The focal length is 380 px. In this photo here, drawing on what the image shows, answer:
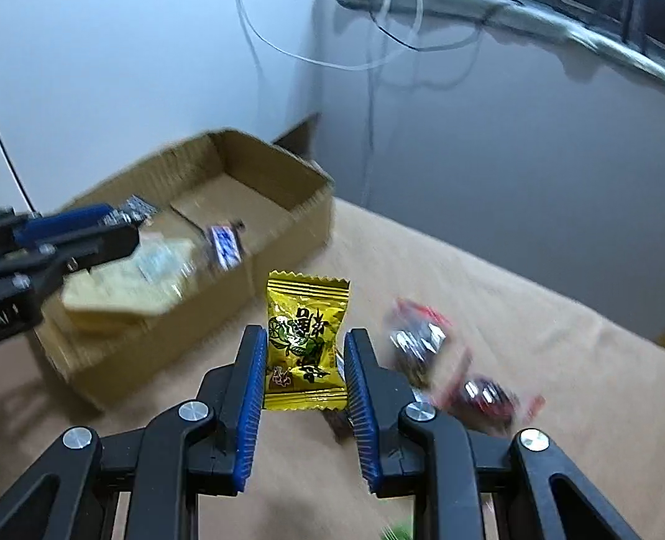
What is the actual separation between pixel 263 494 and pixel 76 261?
0.174 meters

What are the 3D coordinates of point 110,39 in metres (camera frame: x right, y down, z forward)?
(-0.250, -0.261, 0.323)

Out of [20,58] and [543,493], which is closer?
[543,493]

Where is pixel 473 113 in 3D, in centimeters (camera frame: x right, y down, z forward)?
(26.1, -27.8, 62.2)

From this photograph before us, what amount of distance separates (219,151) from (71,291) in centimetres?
21.8

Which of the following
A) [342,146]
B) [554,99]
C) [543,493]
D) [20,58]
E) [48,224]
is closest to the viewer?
[543,493]

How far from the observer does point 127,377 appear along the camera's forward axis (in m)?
0.222

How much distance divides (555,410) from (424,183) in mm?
601

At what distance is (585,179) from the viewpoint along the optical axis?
1.865 ft

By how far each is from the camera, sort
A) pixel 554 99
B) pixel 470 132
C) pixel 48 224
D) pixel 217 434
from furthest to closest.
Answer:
pixel 470 132, pixel 554 99, pixel 48 224, pixel 217 434

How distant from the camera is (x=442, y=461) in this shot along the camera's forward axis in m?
0.066

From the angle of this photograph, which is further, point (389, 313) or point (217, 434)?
point (389, 313)

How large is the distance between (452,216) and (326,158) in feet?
1.060

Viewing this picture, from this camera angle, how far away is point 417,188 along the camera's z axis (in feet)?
2.603

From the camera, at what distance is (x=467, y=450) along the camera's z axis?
6.8cm

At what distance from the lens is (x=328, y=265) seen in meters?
0.335

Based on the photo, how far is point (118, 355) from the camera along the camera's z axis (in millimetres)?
201

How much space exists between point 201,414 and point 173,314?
16.2 centimetres

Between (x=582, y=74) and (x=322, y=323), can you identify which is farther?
(x=582, y=74)

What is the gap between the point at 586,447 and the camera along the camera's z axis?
22.6cm

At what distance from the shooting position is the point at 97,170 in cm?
40.1

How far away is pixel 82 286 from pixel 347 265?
0.223m

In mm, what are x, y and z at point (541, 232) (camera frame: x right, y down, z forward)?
(422, -68, 687)
